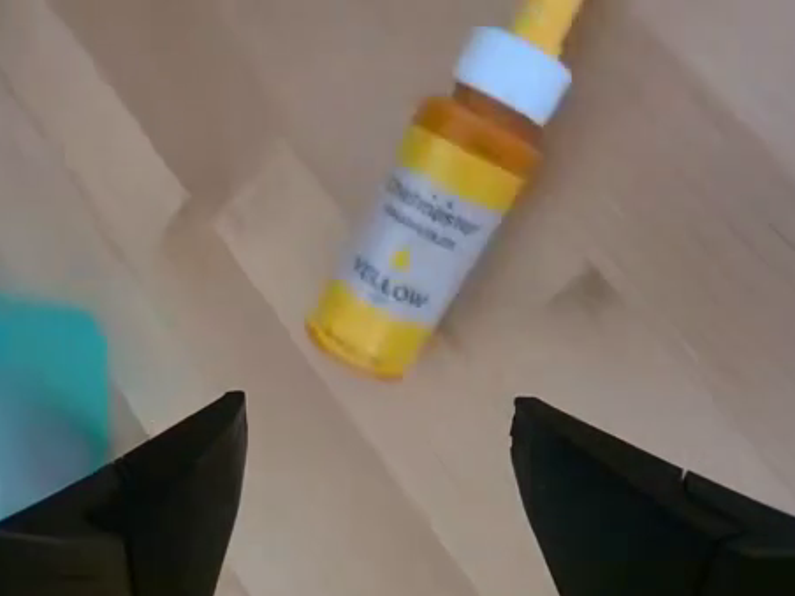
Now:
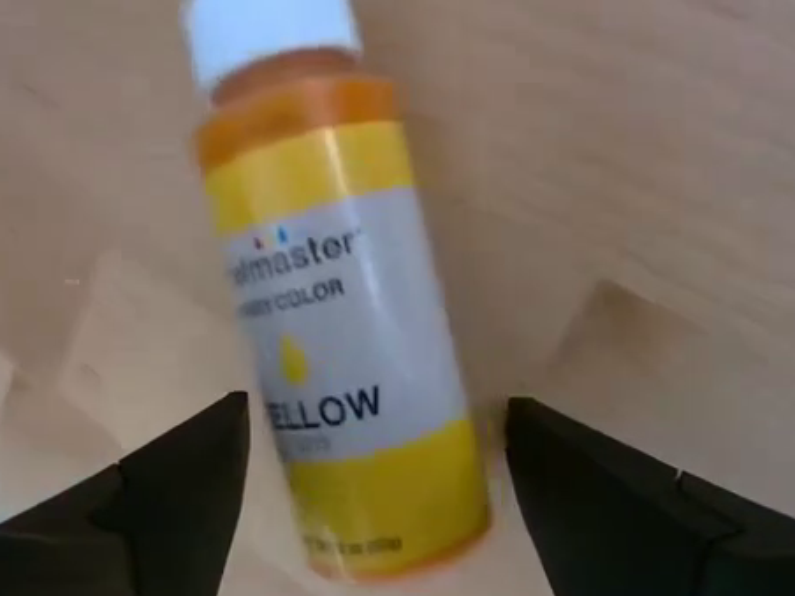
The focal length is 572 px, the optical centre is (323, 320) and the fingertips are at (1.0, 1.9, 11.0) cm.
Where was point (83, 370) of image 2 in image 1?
[235, 218]
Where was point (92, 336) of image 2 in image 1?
[252, 197]
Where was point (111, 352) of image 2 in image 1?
[262, 212]
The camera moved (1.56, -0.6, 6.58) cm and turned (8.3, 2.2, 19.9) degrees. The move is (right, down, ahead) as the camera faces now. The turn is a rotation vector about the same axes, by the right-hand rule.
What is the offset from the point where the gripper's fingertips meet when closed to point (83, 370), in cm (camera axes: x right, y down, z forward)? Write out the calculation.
Same point in image 1: (235, 218)
Lens distortion: small
With the camera's turn undone = (235, 218) rotated by (-8.3, -2.2, -19.9) degrees = (199, 339)
Parallax in x = 199 − 83 = 116 px
Pixels from centre = 199 − 323 = -124 px
Depth = (focal length × move right − pixels from centre × move ahead) ÷ parallax = (572 × 1.56 − (-124) × 6.58) ÷ 116 = (892.32 − (-815.92)) ÷ 116 = 1708.24 ÷ 116 = 14.7 cm
Right of the camera = (x − centre x) × depth ÷ focal length = (83 − 323) × 14.7 ÷ 572 = -6.2 cm
Down from the camera = (y − centre y) × depth ÷ focal length = (370 − 320) × 14.7 ÷ 572 = 1.3 cm
Offset = (right, down, depth) − fingertips = (-6.2, 1.3, 14.7) − (1.0, 1.9, 11.0) = (-7.2, -0.6, 3.7) cm
Is that point where the fingertips would close? no
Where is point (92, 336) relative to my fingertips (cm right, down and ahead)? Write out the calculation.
Same point in image 1: (252, 197)
Lens distortion: small
With the camera's turn undone = (252, 197) rotated by (-8.3, -2.2, -19.9) degrees = (208, 314)
Parallax in x = 208 − 92 = 116 px
Pixels from centre = 208 − 323 = -115 px
Depth = (focal length × move right − pixels from centre × move ahead) ÷ parallax = (572 × 1.56 − (-115) × 6.58) ÷ 116 = (892.32 − (-756.7)) ÷ 116 = 1649.02 ÷ 116 = 14.2 cm
Right of the camera = (x − centre x) × depth ÷ focal length = (92 − 323) × 14.2 ÷ 572 = -5.7 cm
Down from the camera = (y − centre y) × depth ÷ focal length = (336 − 320) × 14.2 ÷ 572 = 0.4 cm
Offset = (right, down, depth) − fingertips = (-5.7, 0.4, 14.2) − (1.0, 1.9, 11.0) = (-6.7, -1.5, 3.2) cm
Is that point where the fingertips would close? no
